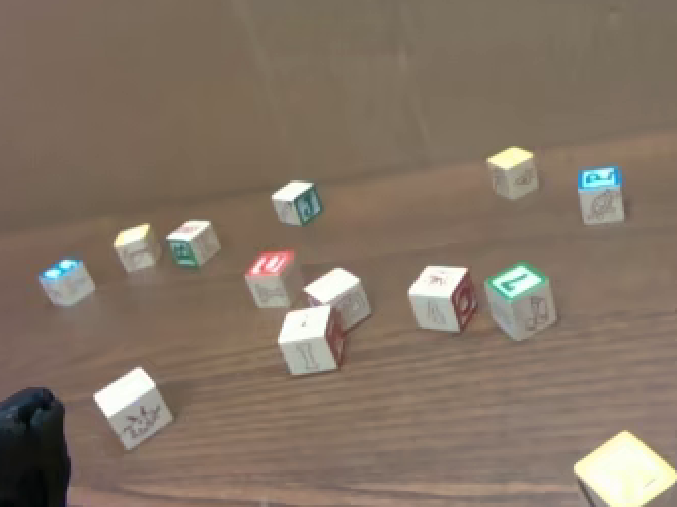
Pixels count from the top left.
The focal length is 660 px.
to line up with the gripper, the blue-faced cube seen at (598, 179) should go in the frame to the left.
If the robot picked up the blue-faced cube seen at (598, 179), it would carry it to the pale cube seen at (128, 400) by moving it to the left in the frame.
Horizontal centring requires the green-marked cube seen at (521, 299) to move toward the left.
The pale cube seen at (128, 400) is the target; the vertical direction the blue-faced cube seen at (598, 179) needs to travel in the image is down.
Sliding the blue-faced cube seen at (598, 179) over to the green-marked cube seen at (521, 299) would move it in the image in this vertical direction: down.
